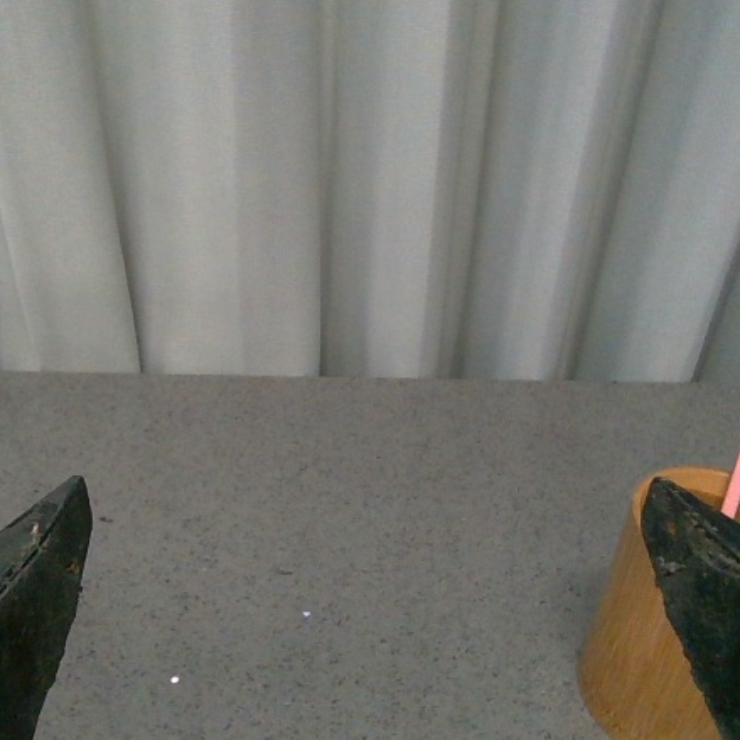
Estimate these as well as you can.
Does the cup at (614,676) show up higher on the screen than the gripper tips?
No.
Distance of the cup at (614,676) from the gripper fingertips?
31.5 cm.
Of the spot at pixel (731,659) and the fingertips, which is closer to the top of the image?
The fingertips.
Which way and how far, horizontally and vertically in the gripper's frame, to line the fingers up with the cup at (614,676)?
15.1 cm right, 24.4 cm down.
